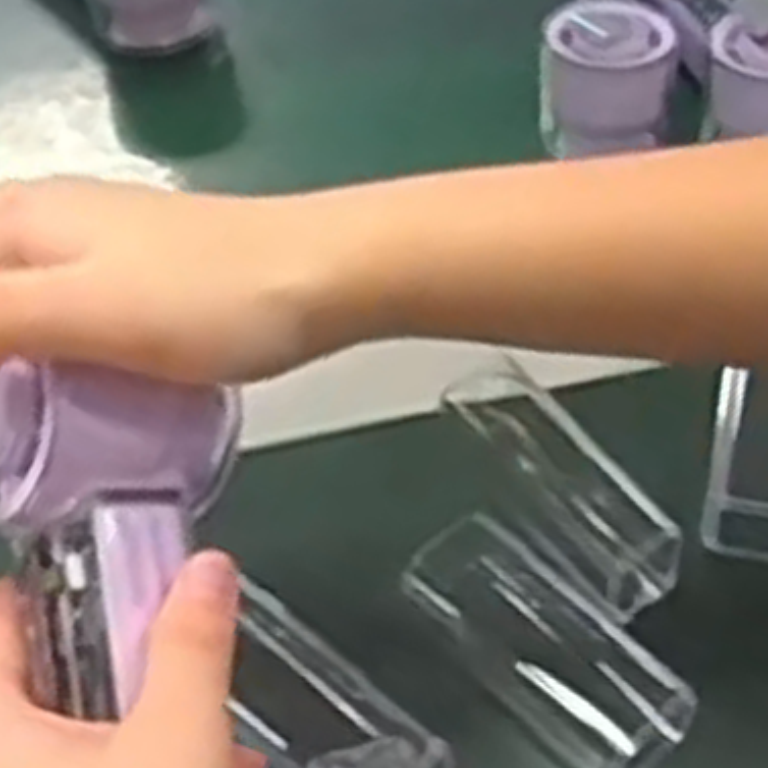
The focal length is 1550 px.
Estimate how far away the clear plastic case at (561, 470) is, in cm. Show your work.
Endpoints: (462, 377), (670, 593)
Real span ≈ 10.3 cm
Apparent span = √((670 − 462)² + (593 − 377)²) = 300 px
Distance from the camera = focal length × real span ÷ apparent span = 1550 × 10.3 ÷ 300 = 53.2 cm
